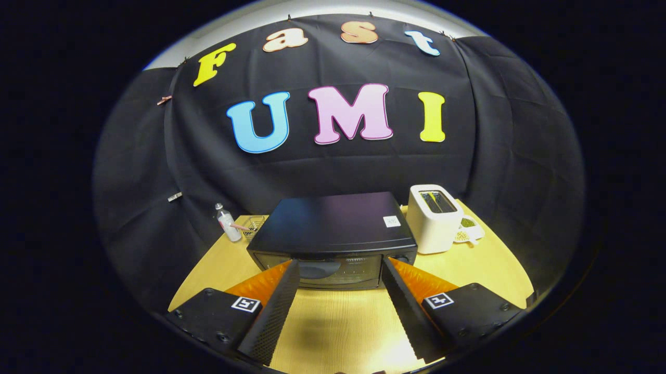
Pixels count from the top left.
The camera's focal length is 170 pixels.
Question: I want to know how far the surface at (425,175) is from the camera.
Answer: ~82.9 centimetres

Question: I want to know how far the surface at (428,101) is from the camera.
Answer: ~66.0 centimetres

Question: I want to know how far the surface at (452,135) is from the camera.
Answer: ~73.4 centimetres

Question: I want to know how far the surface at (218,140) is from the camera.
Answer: ~70.0 centimetres

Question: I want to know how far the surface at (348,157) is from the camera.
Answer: ~78.5 centimetres

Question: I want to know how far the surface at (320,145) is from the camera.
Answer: ~76.0 centimetres

